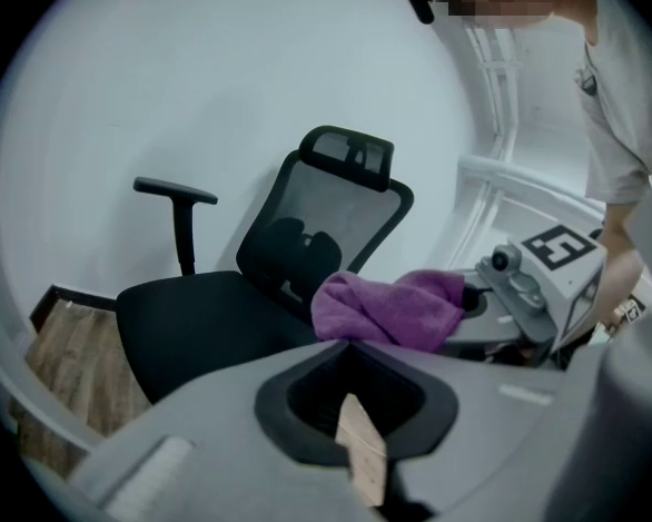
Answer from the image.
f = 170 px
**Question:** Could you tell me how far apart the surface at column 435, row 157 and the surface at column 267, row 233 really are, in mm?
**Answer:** 1532mm

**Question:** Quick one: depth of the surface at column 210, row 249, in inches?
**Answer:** 26.5in

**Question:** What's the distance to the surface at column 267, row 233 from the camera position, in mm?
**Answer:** 569mm

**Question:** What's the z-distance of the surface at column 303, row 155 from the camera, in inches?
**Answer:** 22.8in

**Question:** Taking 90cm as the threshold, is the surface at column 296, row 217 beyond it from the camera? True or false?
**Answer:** false

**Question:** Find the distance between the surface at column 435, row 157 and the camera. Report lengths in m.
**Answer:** 1.167m

